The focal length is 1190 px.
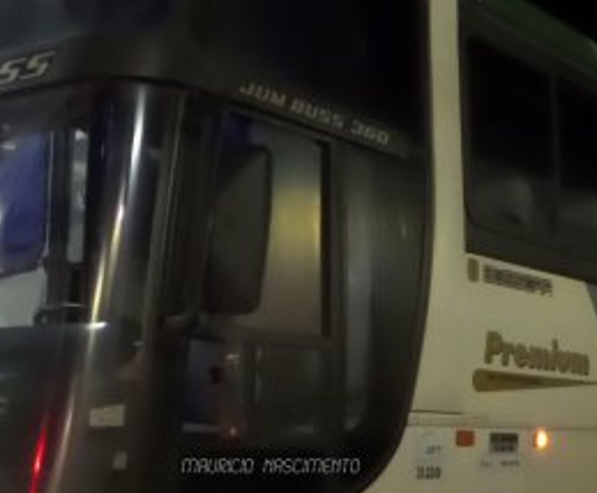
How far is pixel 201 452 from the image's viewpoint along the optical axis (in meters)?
3.76

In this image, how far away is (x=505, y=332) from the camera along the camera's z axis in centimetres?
516

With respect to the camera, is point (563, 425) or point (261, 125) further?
point (563, 425)

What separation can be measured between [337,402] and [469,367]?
858 millimetres

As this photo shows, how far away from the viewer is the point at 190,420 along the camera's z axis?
12.3ft

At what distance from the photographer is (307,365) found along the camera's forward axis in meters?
4.21

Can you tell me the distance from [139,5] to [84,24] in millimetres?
204

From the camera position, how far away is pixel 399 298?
181 inches

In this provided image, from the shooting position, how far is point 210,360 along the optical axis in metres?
3.88

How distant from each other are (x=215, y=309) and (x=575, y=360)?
96.7 inches

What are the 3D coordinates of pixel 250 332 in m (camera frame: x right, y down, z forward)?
(-0.16, 0.29, 4.03)

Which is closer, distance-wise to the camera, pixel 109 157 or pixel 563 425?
pixel 109 157

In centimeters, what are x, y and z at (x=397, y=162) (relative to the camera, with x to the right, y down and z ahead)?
(39, -33, 473)

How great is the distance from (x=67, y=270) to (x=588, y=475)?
121 inches

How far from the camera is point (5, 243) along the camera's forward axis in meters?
4.11

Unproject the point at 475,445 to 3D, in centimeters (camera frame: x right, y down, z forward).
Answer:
(75, 84, 492)

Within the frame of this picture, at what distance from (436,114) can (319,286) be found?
1.06 m

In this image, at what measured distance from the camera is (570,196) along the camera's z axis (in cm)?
589

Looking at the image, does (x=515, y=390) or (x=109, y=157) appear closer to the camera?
(x=109, y=157)

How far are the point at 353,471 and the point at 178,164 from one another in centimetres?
130

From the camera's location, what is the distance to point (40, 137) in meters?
4.05

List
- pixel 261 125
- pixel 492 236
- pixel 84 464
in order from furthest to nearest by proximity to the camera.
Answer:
pixel 492 236 → pixel 261 125 → pixel 84 464

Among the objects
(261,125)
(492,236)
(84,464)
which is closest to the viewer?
(84,464)
